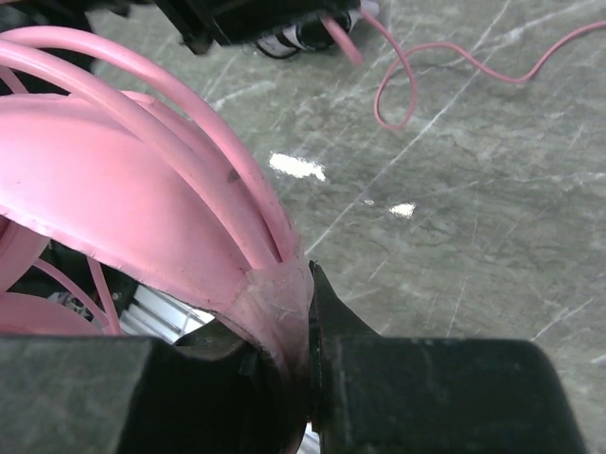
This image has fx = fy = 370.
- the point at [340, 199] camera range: 45 cm.
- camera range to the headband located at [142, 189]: 8 cm.
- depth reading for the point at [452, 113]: 42 cm.
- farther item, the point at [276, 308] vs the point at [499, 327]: The point at [499, 327].
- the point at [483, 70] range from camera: 41 cm.
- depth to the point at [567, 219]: 36 cm.
